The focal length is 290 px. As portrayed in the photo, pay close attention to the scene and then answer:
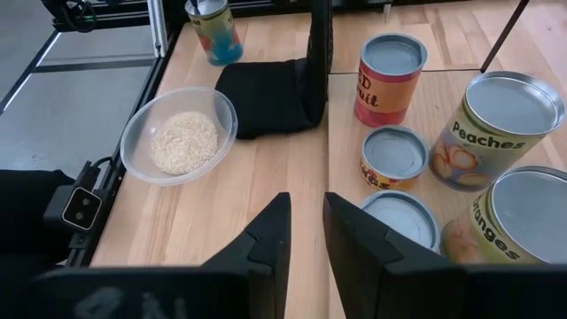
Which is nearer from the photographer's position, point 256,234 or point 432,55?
point 256,234

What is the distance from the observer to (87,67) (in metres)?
1.997

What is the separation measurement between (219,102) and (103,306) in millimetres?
401

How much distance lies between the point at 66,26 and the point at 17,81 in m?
1.996

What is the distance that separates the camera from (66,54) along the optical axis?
2120mm

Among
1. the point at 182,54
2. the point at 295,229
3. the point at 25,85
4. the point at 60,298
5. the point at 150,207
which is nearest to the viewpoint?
the point at 60,298

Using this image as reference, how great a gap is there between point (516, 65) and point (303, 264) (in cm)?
44.0

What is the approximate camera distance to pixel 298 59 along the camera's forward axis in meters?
0.474

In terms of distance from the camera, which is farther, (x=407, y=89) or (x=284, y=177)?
(x=284, y=177)

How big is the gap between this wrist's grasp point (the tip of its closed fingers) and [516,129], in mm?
198

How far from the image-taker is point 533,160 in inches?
13.63

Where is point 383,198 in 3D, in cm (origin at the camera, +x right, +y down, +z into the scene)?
(8.6, 3.3, 24.4)

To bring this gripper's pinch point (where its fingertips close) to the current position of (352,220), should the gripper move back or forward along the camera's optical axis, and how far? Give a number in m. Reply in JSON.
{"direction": "back", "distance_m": 0.029}

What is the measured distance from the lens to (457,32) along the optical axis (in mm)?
485

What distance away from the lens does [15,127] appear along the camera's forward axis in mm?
1756

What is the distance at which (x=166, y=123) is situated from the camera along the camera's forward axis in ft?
1.396

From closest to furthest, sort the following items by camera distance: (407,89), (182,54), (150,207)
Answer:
(407,89) < (150,207) < (182,54)

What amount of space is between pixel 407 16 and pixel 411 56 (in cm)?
30.0

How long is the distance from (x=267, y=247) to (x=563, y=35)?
63.5cm

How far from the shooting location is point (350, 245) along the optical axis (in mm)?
78

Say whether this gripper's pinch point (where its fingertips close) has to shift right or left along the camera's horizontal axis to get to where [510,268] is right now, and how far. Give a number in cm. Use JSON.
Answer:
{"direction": "right", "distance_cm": 1.7}

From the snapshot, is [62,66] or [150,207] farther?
[62,66]

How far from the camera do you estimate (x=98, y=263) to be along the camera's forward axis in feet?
1.129

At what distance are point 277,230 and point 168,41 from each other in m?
0.602

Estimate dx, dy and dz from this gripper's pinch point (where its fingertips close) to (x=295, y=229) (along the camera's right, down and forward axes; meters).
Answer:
(0.005, 0.065, 0.228)

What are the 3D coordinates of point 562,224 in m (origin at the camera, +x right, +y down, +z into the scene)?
(0.175, 0.041, 0.177)

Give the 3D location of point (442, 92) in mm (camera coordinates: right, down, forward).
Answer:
(205, -85, 363)
